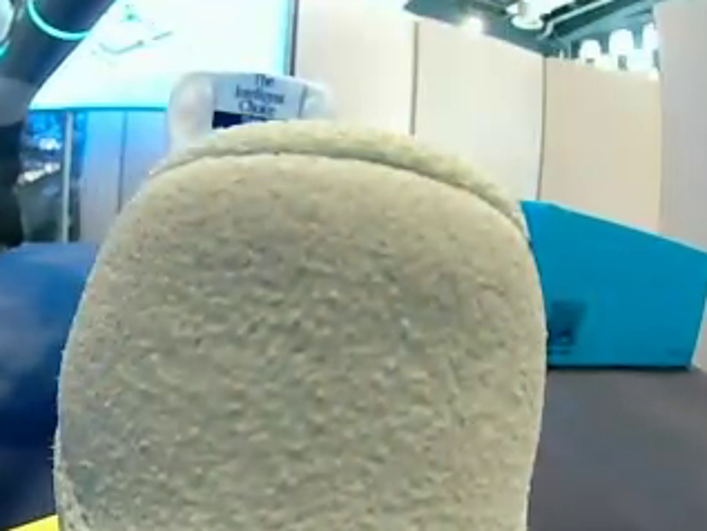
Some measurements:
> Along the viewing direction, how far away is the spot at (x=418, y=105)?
Approximately 7.2 feet
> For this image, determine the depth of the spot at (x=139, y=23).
Approximately 5.0 feet
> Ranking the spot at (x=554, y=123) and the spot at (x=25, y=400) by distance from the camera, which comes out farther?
The spot at (x=554, y=123)
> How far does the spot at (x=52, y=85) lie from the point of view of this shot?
Approximately 4.8 feet
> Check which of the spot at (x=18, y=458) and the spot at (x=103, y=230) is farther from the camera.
The spot at (x=103, y=230)
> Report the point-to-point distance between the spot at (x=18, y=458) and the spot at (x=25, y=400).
Approximately 0.2 feet
